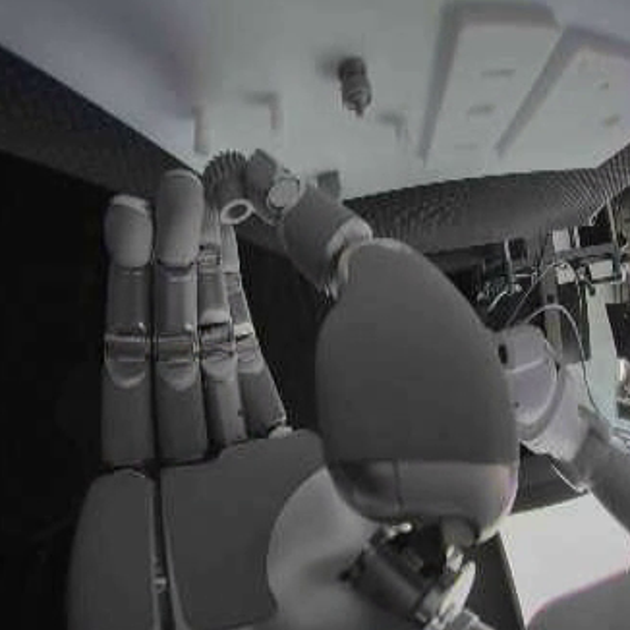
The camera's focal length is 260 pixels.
(1) Distance between the surface at (221,29) and the surface at (402,116) please
(in inches) Just the number.
Solution: 4.3
(2) Is the surface at (244,136) less than 11 inches from the camera? Write 1 for yes and 0 for no.
Solution: 1
(3) What's the camera depth reading for the surface at (402,116), in inches? Just the number.
Solution: 5.3
(4) Say whether the surface at (221,29) sits closer to the lens than the surface at (339,111) does. Write 1 for yes and 0 for no.
Solution: 1
(5) Taking depth into account, what's the distance between the surface at (267,89) and the surface at (339,111), in inches? Just the number.
Solution: 1.7
